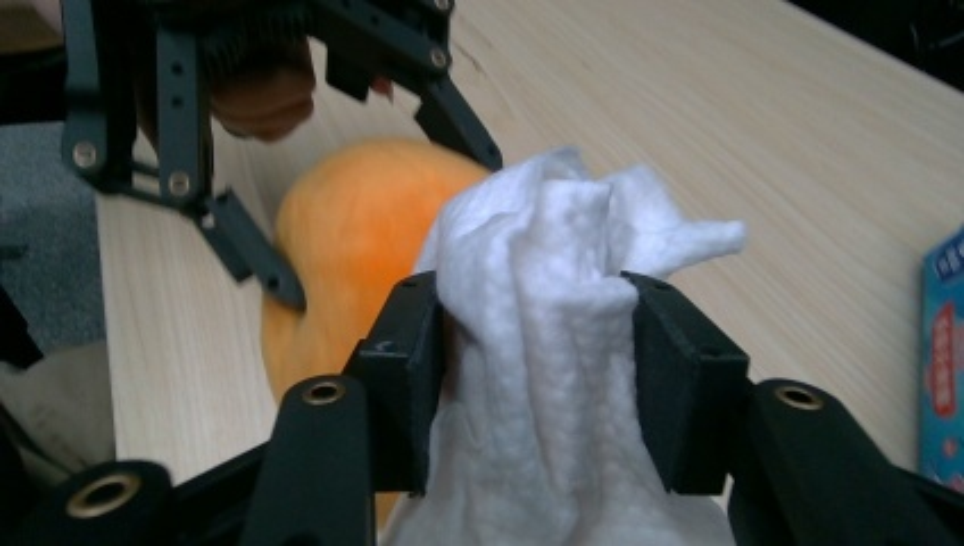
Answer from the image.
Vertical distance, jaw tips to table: 10.9 cm
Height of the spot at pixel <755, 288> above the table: 0.0 cm
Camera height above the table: 20.1 cm
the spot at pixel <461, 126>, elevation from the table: 10.1 cm
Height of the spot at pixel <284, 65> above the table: 10.2 cm
